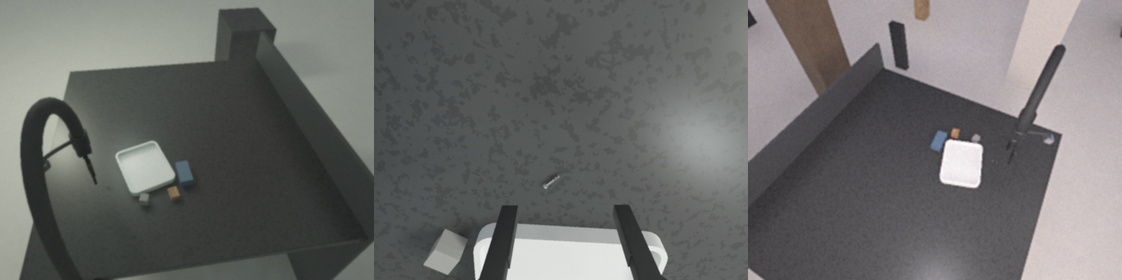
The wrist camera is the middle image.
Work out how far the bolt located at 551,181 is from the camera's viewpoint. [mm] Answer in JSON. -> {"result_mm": 270}
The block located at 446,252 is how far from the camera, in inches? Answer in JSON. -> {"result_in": 11.1}
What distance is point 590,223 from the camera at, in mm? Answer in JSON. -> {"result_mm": 303}
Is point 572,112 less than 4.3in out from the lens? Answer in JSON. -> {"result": false}
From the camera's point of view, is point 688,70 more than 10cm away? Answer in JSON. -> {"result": true}
